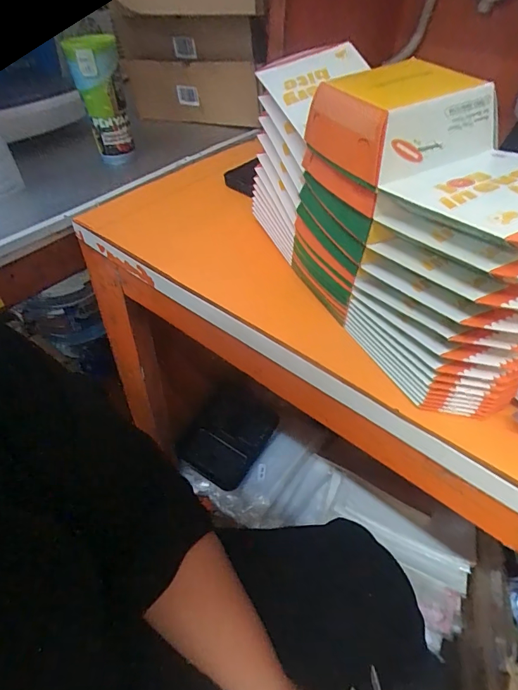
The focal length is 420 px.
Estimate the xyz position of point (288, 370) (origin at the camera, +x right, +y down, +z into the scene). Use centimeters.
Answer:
(2.9, 2.4, 41.3)

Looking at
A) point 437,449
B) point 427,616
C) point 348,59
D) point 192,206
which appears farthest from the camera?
point 427,616

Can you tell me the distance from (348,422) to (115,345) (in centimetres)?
40.9

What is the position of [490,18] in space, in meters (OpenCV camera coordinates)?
(0.419, -0.592, 0.765)

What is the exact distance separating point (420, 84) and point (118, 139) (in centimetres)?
44.7

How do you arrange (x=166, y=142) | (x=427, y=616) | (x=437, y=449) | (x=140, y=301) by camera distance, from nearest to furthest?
(x=437, y=449) < (x=140, y=301) < (x=427, y=616) < (x=166, y=142)

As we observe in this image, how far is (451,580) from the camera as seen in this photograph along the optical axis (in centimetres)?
77.5

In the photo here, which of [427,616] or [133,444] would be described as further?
[427,616]

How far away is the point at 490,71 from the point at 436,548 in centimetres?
96.8

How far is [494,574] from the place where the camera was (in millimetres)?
769

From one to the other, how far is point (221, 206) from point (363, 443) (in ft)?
1.285

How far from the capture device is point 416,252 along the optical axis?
1.058 feet

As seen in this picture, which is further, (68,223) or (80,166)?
(80,166)

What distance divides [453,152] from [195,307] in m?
0.273

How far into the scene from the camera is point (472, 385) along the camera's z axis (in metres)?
0.319

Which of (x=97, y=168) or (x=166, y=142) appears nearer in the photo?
(x=97, y=168)

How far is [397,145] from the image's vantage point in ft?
0.964

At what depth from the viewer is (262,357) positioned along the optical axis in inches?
16.89

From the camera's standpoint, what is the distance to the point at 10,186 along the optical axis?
0.582m

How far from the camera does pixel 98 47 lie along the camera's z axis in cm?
56.1

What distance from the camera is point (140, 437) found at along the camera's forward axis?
0.588m

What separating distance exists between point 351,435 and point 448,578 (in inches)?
22.57

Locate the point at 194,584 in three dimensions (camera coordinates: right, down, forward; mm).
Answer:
(-57, 214, 377)
